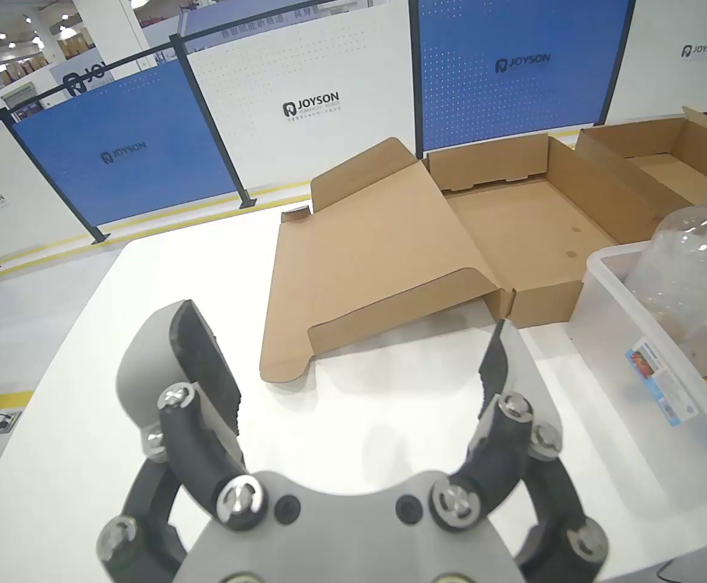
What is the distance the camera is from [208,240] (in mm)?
556

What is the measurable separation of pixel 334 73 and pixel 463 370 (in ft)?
7.550

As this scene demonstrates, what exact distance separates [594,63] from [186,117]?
2.930 m

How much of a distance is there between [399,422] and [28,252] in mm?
4137

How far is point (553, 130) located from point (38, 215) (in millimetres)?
4488

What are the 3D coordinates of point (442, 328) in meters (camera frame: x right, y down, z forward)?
(0.101, 0.042, 0.331)

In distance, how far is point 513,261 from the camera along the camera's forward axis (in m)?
0.383

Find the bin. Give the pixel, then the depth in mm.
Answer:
[639, 359], 204 mm

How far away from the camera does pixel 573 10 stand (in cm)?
174.8

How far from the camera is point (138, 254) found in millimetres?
565

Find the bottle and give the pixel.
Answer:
[686, 262]

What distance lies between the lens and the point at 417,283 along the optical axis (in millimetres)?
320

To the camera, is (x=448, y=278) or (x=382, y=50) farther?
(x=382, y=50)

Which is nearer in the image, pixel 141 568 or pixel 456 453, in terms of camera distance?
pixel 141 568

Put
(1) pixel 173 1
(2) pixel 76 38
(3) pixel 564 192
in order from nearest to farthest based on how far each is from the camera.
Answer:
(3) pixel 564 192
(1) pixel 173 1
(2) pixel 76 38

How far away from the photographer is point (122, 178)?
2.295m

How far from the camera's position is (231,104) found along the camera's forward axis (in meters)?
2.032

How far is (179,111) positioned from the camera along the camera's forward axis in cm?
202.0

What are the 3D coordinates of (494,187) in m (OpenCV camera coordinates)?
(0.243, -0.179, 0.507)
